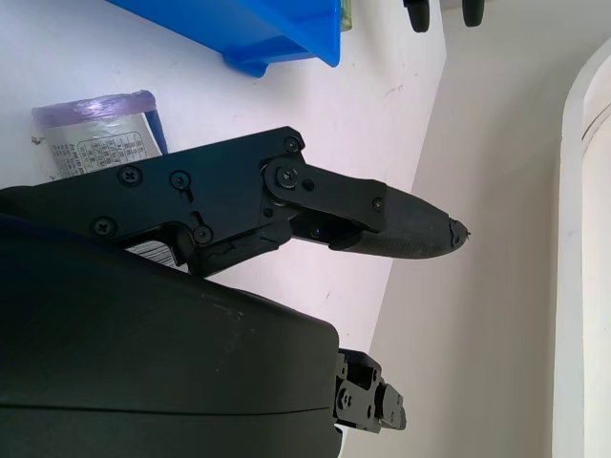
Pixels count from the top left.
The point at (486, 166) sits 24 inches from the camera.
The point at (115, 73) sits 8 inches from the camera.
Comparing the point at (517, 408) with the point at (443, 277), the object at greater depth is the point at (443, 277).
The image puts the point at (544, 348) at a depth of 18 inches.
